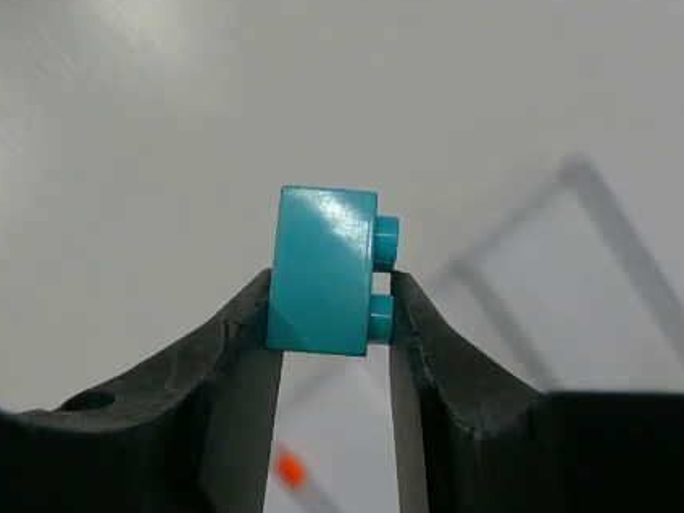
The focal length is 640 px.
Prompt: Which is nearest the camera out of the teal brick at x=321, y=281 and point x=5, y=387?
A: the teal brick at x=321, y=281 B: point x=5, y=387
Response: A

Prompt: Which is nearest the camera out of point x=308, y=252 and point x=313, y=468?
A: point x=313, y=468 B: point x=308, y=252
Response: B

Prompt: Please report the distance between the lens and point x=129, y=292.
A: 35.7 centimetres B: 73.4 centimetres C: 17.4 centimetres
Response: A

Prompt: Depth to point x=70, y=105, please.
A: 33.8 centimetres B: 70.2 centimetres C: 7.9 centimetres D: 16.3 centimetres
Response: A

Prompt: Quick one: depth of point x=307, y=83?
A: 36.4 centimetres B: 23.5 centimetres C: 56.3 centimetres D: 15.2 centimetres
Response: A

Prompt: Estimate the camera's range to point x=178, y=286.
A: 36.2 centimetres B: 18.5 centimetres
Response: A

